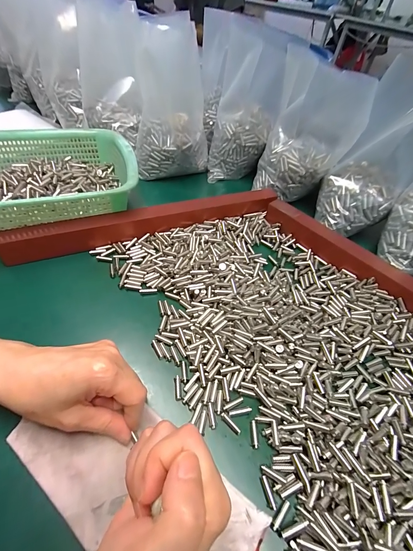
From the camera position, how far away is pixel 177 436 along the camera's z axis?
0.141 m

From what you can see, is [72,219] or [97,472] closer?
[97,472]

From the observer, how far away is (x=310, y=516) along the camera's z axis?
0.189m

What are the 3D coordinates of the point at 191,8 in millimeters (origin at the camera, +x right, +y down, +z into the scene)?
(-81, -1451, 1402)

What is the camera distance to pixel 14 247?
0.314 m

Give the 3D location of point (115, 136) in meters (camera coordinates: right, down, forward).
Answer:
(-0.157, -0.237, 0.441)

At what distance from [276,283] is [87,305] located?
0.878 feet

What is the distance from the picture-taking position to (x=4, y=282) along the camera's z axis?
0.334 metres

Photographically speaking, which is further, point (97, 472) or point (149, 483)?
point (97, 472)

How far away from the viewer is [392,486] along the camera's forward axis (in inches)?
7.78

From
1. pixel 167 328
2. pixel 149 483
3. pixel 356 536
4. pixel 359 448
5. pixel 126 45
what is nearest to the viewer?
pixel 149 483

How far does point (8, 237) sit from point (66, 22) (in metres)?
0.510

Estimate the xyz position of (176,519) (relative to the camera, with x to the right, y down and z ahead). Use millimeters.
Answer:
(-12, 102, 107)

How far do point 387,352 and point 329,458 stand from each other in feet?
0.465

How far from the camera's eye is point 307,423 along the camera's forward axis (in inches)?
8.98

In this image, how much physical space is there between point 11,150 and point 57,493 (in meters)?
0.485

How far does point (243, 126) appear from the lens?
459 mm

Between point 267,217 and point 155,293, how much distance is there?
229mm

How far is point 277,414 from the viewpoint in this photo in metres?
0.233

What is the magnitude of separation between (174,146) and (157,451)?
435mm

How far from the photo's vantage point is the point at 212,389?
9.68 inches

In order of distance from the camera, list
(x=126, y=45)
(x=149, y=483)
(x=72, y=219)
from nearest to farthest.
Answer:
1. (x=149, y=483)
2. (x=72, y=219)
3. (x=126, y=45)
